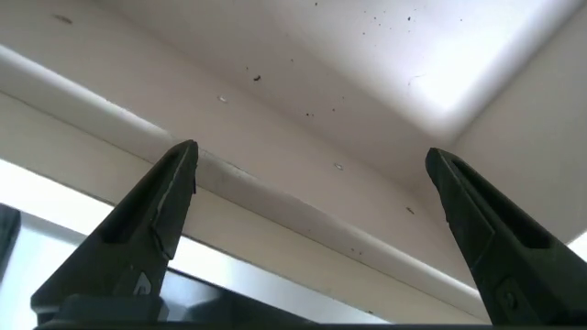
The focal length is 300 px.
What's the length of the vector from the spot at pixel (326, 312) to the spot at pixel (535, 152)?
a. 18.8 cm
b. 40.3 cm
a. 18.8 cm
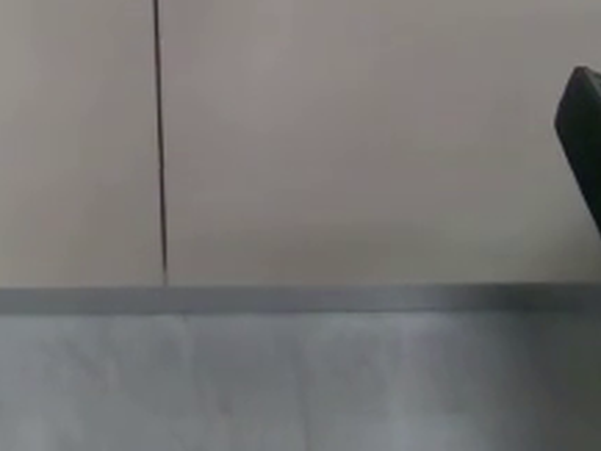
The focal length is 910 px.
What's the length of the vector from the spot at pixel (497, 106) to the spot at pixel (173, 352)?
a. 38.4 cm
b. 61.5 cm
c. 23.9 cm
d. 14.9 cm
a. 38.4 cm
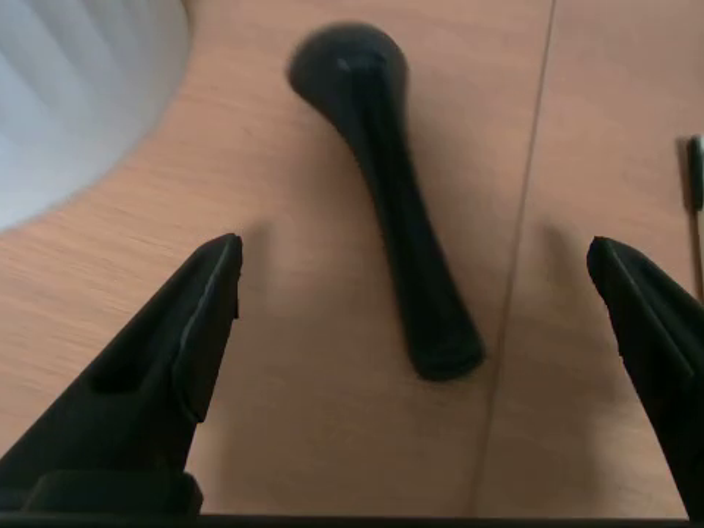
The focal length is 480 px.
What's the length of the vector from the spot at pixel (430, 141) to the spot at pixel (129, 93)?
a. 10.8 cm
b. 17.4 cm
a. 10.8 cm
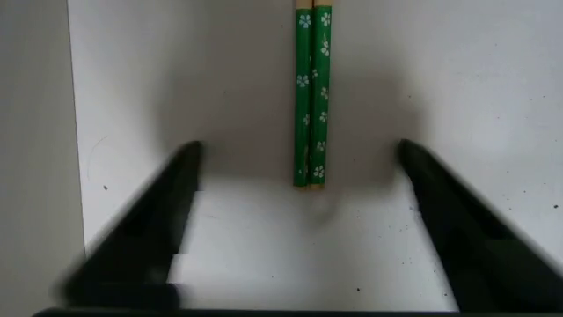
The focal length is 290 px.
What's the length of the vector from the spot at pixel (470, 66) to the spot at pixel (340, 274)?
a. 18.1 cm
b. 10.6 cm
b. 10.6 cm
